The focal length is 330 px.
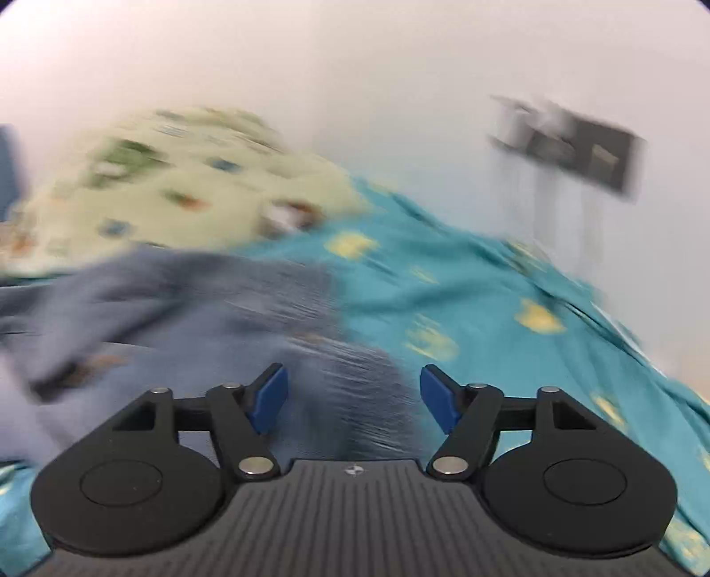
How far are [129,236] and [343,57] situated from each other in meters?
0.807

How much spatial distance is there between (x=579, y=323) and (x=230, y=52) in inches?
50.08

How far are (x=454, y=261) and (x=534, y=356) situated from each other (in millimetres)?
183

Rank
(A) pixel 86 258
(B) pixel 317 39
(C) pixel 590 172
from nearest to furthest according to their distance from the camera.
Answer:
(C) pixel 590 172, (A) pixel 86 258, (B) pixel 317 39

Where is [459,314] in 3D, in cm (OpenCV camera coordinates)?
(11.2, 2.7, 35.0)

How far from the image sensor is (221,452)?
0.196 ft

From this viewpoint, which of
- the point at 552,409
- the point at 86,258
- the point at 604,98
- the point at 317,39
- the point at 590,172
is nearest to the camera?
the point at 552,409

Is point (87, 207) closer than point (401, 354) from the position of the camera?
No

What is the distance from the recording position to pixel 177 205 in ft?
1.717

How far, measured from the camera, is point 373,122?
2.675 ft

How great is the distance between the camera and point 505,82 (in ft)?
1.335

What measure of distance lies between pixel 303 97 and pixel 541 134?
1.003 m

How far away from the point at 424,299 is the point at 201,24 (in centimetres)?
120.5

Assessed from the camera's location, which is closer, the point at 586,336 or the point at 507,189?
the point at 586,336

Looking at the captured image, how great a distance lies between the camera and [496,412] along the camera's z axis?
0.250 ft

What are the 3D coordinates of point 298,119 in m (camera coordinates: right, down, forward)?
(-0.222, -0.657, 1.142)

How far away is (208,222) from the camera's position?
1.667ft

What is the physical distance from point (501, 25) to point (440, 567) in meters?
0.600

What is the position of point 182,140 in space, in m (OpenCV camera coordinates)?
(-0.399, -0.345, 0.630)

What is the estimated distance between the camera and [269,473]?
0.179ft

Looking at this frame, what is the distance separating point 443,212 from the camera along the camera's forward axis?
66.0 centimetres

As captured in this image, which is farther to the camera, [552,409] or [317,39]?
[317,39]

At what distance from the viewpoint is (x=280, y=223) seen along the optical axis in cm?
52.1
